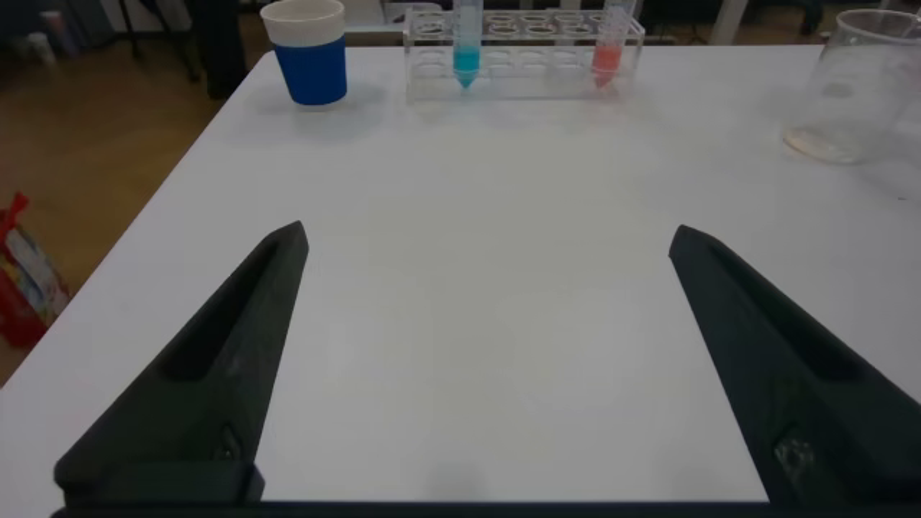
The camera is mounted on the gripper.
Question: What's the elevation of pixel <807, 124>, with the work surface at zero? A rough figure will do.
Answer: It's 30 mm up.

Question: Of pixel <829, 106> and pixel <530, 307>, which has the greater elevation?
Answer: Pixel <829, 106> is higher.

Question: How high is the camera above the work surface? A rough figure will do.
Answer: The camera is at 226 mm.

